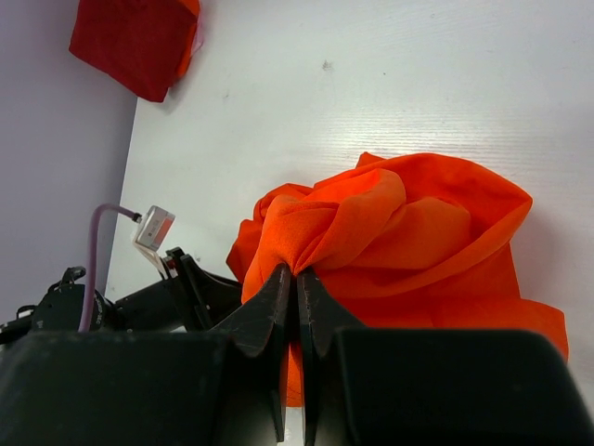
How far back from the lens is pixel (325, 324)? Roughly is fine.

8cm

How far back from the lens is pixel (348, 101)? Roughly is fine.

46cm

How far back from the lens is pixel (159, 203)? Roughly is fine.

69cm

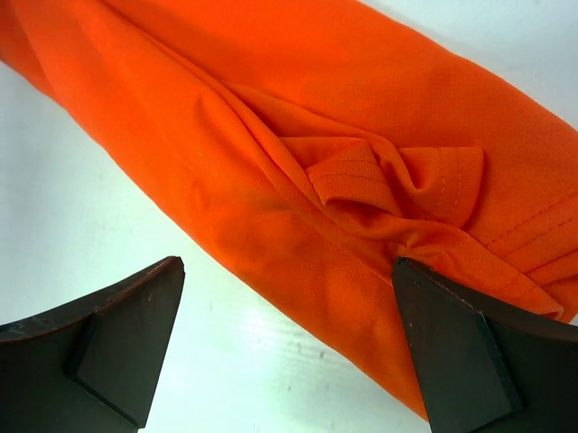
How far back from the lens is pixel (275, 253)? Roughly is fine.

15cm

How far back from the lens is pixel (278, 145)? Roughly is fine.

15cm

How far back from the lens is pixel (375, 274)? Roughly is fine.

14cm

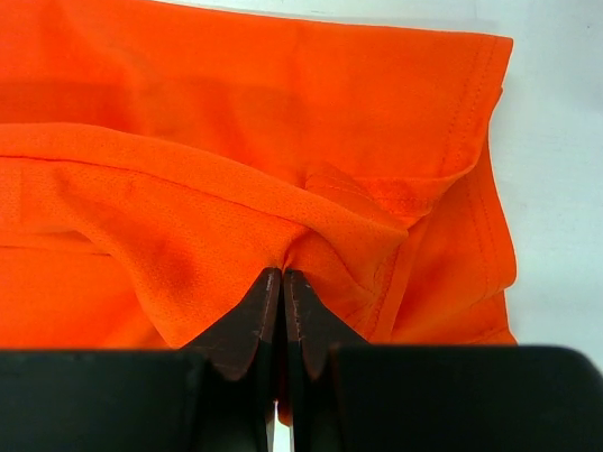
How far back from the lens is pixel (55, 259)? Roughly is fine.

22cm

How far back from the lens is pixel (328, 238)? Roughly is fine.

15cm

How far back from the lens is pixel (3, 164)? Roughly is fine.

16cm

